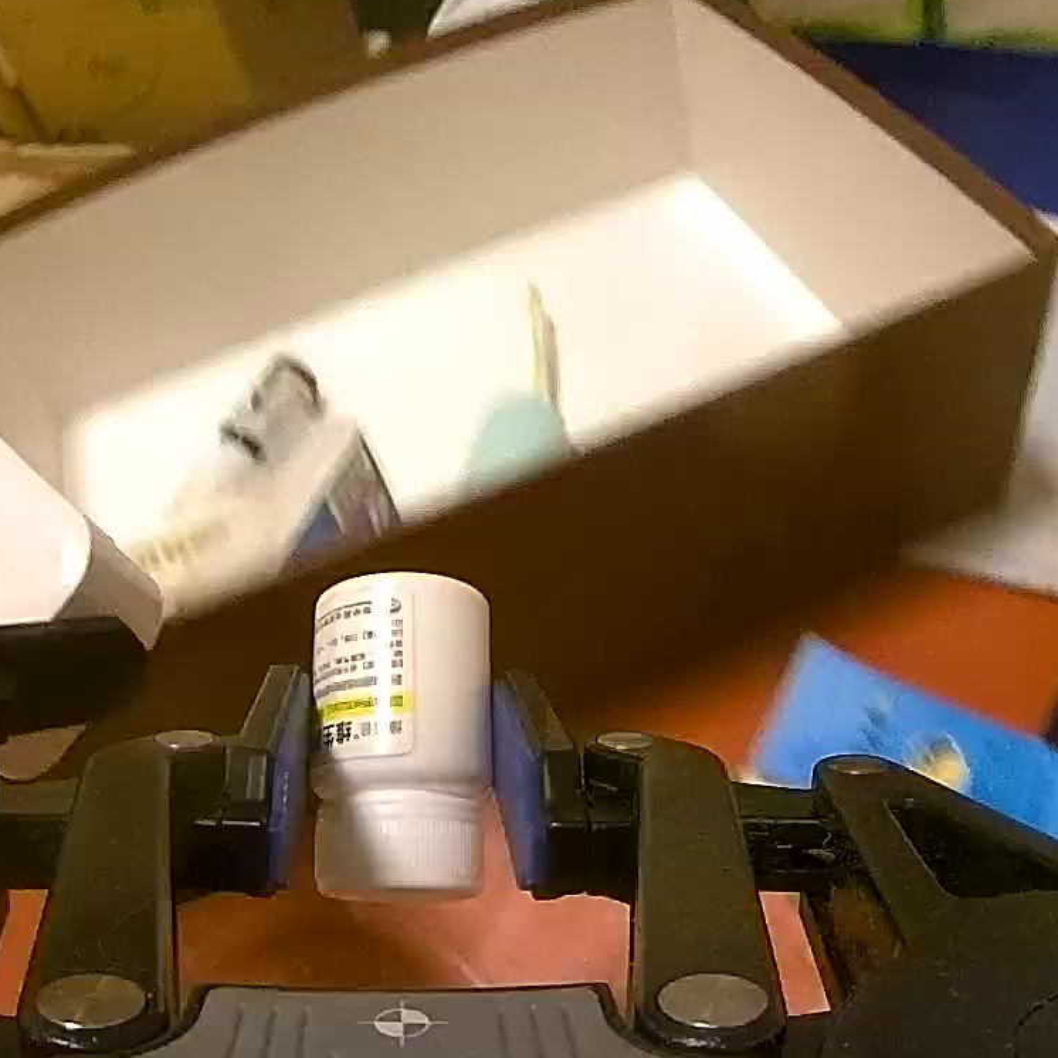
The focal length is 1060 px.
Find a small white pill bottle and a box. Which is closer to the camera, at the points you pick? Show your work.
Small white pill bottle: pixel (399, 660), depth ≈ 12.9 cm
Box: pixel (793, 308), depth ≈ 42.5 cm
Comparison: 12.9 < 42.5
Closer: small white pill bottle
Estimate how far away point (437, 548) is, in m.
0.256
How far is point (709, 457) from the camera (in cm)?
26.5
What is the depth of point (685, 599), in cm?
30.5
